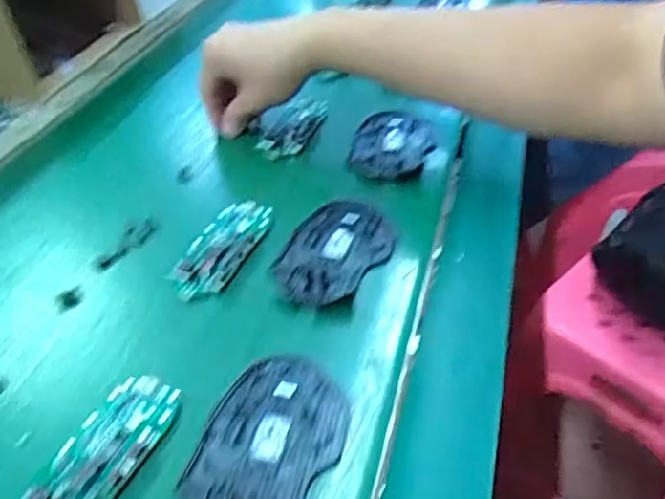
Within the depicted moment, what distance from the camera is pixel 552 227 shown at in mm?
1070

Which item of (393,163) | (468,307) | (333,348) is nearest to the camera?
(333,348)

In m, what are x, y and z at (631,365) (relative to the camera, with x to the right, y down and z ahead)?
(0.347, 0.135, 0.679)

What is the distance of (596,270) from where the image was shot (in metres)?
0.76

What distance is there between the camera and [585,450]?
1.10 m

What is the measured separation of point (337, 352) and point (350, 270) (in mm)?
69

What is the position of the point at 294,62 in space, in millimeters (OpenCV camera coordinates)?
(-31, -153, 477)

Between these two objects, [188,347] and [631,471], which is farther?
[631,471]

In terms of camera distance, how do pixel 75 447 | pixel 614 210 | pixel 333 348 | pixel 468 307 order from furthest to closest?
1. pixel 614 210
2. pixel 468 307
3. pixel 333 348
4. pixel 75 447

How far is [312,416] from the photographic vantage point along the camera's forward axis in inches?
12.60

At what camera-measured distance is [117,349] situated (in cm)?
36.4

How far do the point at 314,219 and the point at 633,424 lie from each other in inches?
19.42

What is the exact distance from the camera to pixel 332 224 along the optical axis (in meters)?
0.44

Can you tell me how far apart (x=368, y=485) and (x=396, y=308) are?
0.12 metres

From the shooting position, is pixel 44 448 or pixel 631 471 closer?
pixel 44 448

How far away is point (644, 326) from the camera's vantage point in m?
0.72

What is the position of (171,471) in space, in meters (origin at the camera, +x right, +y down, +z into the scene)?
(-0.082, 0.114, 0.298)

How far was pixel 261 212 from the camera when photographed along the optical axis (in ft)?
1.50

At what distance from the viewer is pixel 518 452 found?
782 mm

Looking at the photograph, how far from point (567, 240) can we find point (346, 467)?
910mm

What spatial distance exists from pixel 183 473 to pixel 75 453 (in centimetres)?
6.1

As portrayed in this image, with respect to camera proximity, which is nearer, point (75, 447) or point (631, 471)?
point (75, 447)

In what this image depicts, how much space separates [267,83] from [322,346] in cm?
25.1
